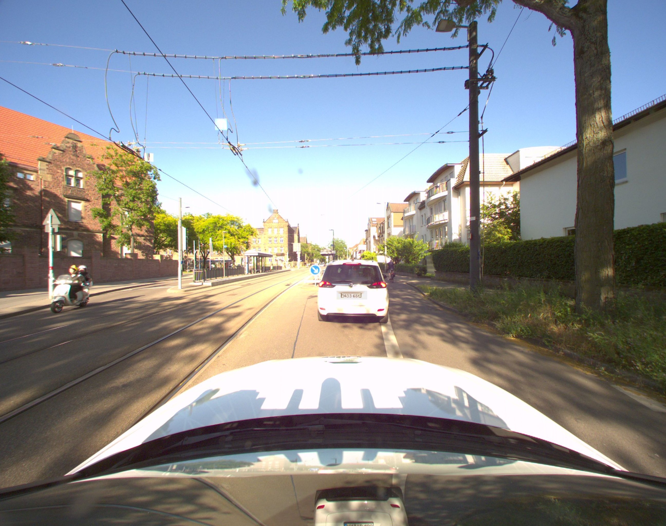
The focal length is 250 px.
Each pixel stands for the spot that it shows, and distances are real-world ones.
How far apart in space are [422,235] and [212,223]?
44.4 meters

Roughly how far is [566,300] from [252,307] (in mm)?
8609

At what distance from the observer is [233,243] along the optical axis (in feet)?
170

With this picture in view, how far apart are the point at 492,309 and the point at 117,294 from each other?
17.5m

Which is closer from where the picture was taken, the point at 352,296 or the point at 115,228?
the point at 352,296

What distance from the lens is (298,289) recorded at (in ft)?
48.1

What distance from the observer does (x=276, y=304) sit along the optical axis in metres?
9.40

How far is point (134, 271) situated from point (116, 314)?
70.6 ft

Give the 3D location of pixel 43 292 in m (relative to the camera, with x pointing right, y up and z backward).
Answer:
(-16.27, -1.71, -13.79)

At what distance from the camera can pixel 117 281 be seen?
22.7 metres

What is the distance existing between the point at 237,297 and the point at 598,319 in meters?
12.0

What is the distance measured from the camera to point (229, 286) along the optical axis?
58.1 feet

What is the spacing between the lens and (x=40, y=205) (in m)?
28.6

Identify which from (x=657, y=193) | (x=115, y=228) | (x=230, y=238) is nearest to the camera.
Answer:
(x=657, y=193)

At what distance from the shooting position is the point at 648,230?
6.35 m

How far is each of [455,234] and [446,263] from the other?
29.7 feet

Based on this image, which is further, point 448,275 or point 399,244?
point 399,244

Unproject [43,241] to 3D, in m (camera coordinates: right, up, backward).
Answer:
(-33.86, 2.23, -28.64)

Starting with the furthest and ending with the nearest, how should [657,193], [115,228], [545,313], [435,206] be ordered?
[115,228], [435,206], [657,193], [545,313]

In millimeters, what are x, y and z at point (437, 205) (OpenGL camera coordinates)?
(11310, 6264, -28348)

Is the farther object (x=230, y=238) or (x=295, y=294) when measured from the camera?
(x=230, y=238)

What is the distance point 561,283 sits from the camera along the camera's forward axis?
5.80 metres

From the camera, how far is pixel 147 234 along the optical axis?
37966 millimetres
